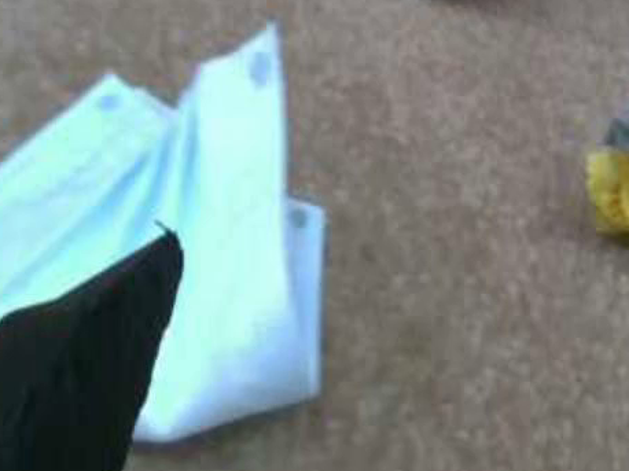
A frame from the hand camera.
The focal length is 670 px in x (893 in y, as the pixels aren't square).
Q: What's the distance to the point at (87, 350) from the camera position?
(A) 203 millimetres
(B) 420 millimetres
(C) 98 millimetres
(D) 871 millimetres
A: C
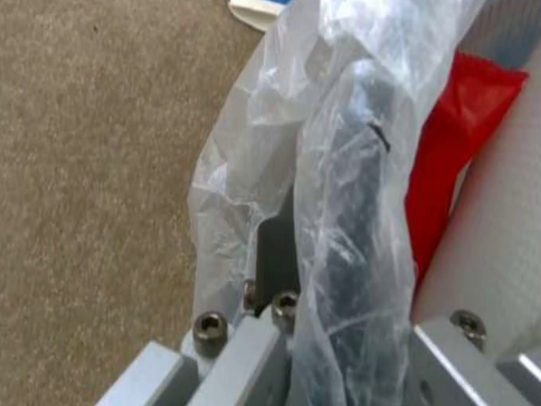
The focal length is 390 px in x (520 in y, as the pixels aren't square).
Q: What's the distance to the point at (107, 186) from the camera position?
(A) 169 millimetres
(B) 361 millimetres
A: B
